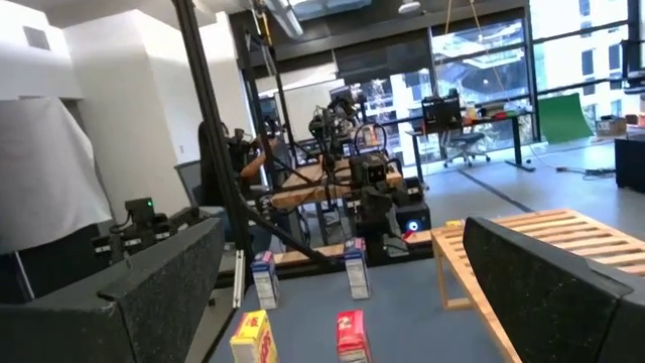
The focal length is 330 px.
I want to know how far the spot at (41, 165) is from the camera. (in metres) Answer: Roughly 2.011 metres
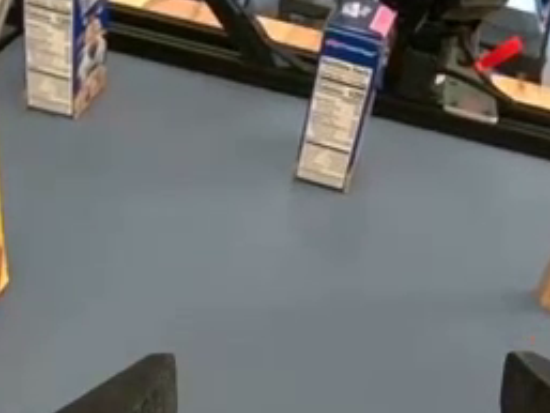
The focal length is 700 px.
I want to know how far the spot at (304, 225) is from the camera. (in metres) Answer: Roughly 0.482 metres
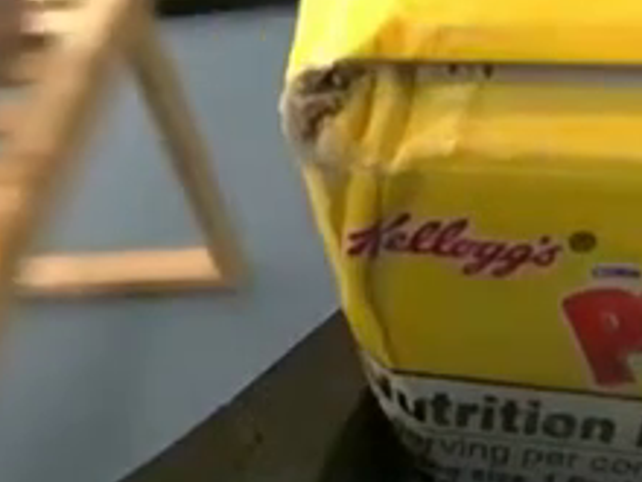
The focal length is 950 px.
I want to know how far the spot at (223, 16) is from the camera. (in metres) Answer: Roughly 0.652 metres
